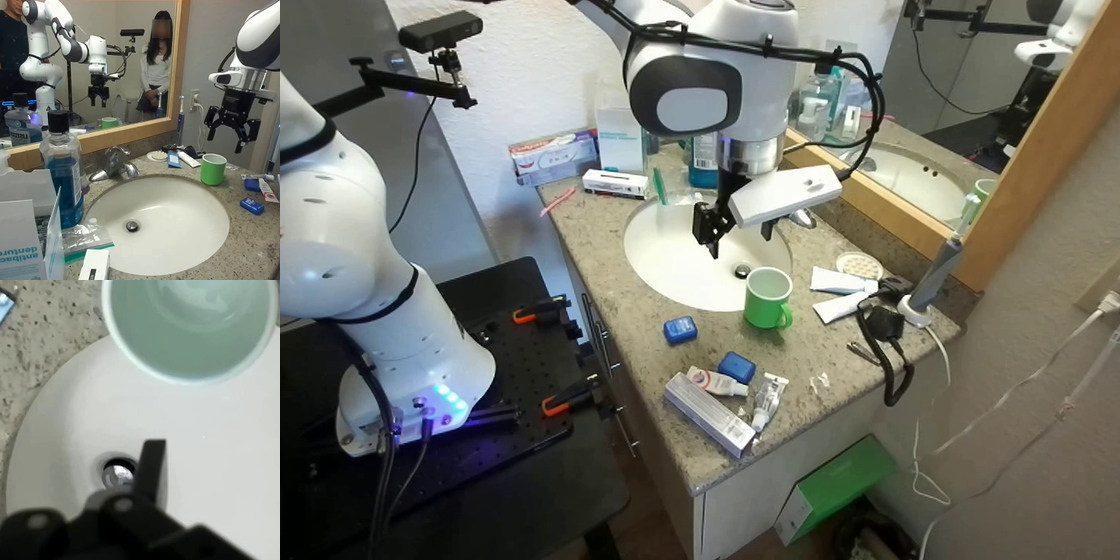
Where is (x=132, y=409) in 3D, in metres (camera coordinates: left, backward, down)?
(0.005, -0.341, -0.007)

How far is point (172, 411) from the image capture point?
1.096 feet

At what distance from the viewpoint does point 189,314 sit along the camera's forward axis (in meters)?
0.263

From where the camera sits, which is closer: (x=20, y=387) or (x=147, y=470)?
(x=147, y=470)

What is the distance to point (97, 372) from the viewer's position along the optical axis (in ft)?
1.077

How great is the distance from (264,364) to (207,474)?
0.097 meters

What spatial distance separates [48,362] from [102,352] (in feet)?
0.121

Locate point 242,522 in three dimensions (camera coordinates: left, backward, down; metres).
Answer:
(-0.079, -0.366, 0.080)

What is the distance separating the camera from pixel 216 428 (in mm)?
332

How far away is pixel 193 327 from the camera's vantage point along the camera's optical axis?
0.845 ft

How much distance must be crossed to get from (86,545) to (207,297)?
0.603 feet

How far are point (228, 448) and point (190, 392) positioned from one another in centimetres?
5.1

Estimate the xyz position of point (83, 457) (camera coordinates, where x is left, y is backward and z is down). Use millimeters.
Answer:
(42, -370, 28)

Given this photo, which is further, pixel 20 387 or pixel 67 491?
pixel 67 491

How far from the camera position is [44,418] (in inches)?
13.90

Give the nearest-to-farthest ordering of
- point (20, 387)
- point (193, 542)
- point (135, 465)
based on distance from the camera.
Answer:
1. point (193, 542)
2. point (20, 387)
3. point (135, 465)

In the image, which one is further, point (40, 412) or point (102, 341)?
point (40, 412)

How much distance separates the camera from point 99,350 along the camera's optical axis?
31.9cm

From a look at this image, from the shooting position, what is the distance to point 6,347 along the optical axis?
1.073ft

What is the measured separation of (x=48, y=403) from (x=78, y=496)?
8.7cm

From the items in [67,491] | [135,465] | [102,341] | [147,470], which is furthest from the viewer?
[67,491]

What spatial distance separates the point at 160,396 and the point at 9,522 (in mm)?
224

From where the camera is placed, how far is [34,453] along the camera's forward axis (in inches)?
14.68
